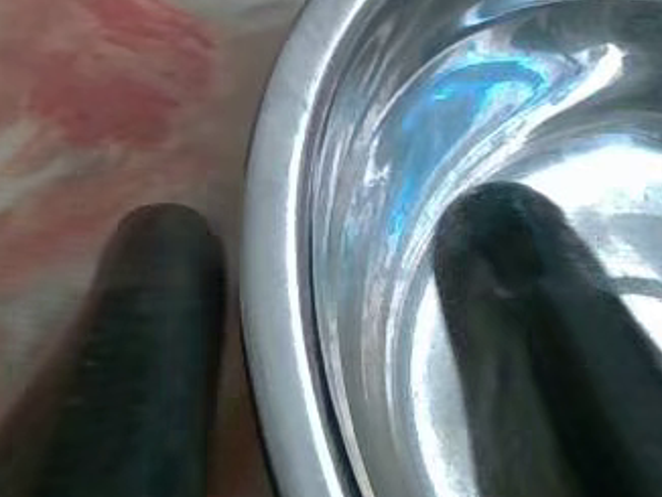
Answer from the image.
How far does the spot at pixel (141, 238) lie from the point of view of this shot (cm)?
9.8 cm, roughly.
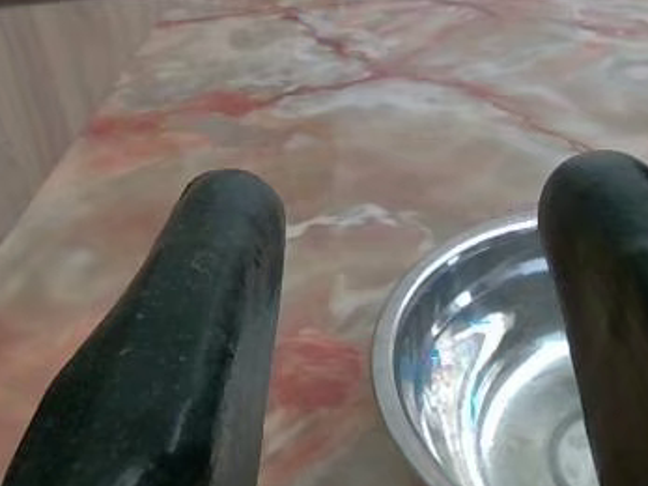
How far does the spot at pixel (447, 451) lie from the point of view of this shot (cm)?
21.8 cm, roughly.
